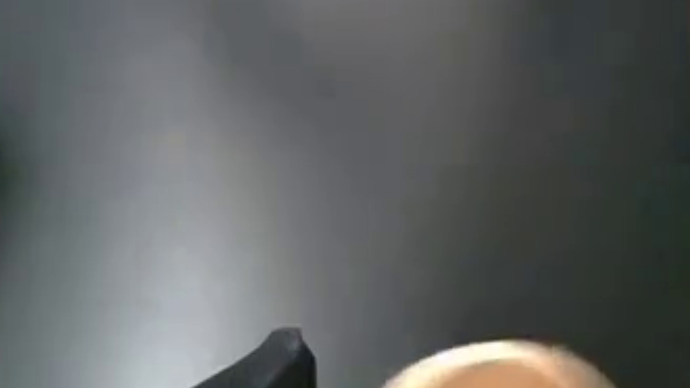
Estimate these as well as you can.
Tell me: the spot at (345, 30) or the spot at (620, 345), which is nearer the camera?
spot at (620, 345)
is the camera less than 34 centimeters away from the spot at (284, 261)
Yes.
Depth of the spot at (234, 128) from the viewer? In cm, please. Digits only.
28.1
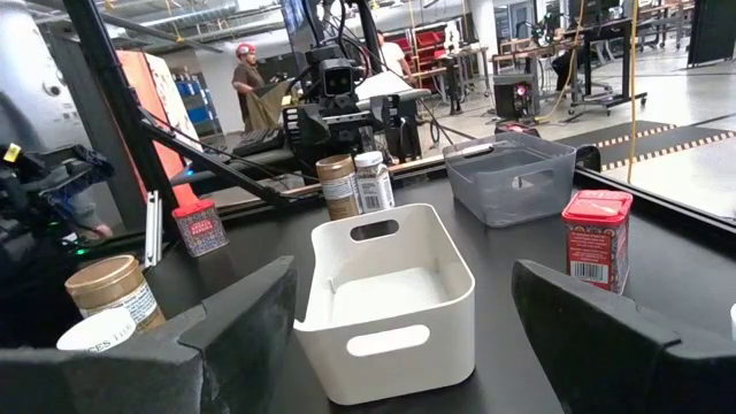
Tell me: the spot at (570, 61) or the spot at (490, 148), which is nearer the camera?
spot at (490, 148)
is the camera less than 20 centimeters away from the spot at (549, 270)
Yes.
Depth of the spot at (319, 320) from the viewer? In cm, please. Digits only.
31.6
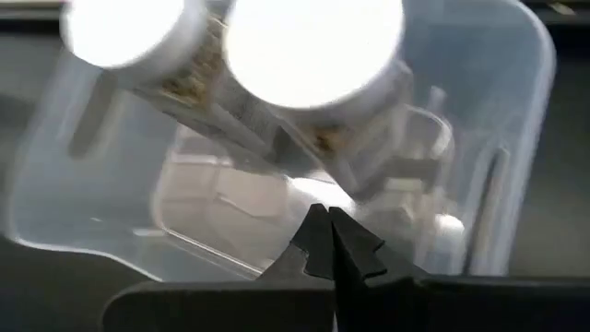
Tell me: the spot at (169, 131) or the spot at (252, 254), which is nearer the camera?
spot at (252, 254)
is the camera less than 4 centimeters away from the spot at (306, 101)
No.
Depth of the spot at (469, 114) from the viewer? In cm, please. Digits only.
16.1
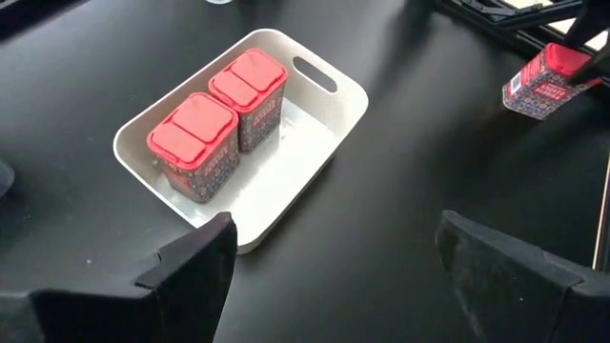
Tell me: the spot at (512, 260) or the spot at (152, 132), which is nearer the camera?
spot at (512, 260)
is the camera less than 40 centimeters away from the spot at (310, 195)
Yes.
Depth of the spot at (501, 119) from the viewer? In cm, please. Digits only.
42.9
